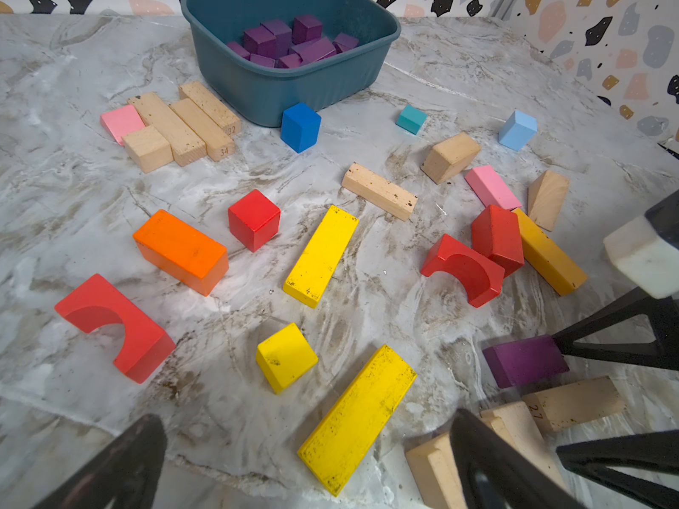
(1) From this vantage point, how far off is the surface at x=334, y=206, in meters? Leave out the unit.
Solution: 0.257
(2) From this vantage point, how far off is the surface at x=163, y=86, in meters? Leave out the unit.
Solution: 0.298
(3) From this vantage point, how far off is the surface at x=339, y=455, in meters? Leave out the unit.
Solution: 0.162
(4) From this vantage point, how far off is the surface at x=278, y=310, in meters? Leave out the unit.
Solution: 0.209
